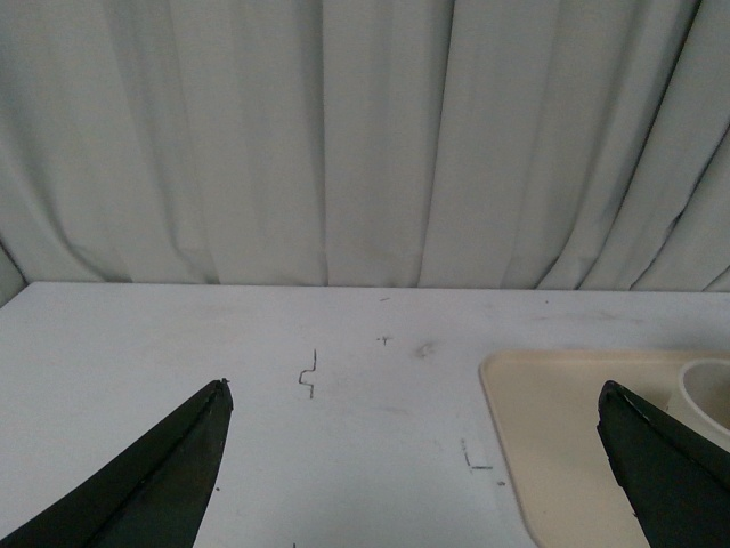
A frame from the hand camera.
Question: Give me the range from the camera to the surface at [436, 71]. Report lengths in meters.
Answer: approx. 0.438 m

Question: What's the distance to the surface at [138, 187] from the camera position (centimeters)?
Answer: approx. 50.4 cm

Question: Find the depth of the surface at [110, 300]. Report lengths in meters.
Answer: approx. 0.577 m

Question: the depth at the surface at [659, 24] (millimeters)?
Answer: approx. 413 mm

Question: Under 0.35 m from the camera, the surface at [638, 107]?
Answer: nope

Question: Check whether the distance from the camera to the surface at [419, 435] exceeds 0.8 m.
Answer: nope

